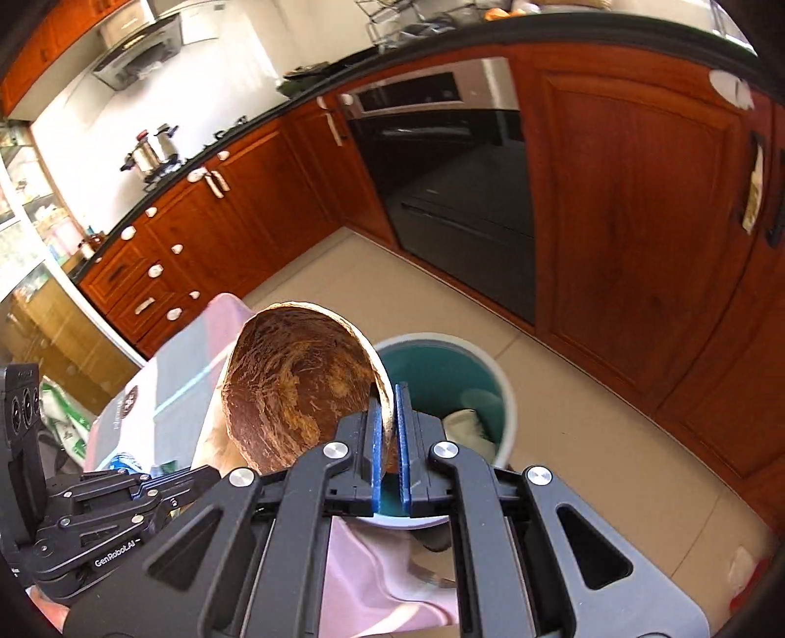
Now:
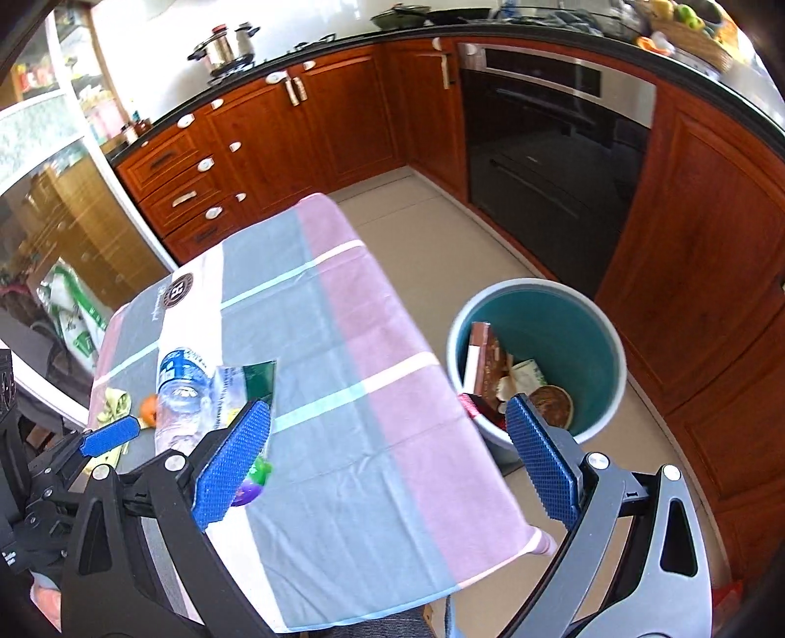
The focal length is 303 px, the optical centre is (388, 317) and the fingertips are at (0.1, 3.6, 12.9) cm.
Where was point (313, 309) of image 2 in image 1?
[206, 410]
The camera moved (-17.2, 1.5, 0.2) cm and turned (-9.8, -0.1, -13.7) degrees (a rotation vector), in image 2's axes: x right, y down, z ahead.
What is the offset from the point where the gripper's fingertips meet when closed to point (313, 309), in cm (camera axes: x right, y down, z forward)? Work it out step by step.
Match in image 1: (206, 410)
Lens distortion: too large to triangulate
Estimated depth ≈ 35.1 cm
Right of the camera = (x - centre x) * depth / focal length = (313 - 388) * 35.1 / 303 = -8.7 cm
Down from the camera = (y - centre y) * depth / focal length = (309 - 317) * 35.1 / 303 = -0.9 cm
From the fingertips = (right, down, depth) - fingertips = (-8.7, -0.9, 35.1) - (0.1, 3.6, 12.9) = (-8.8, -4.5, 22.2) cm
Is that point where the fingertips would close? no
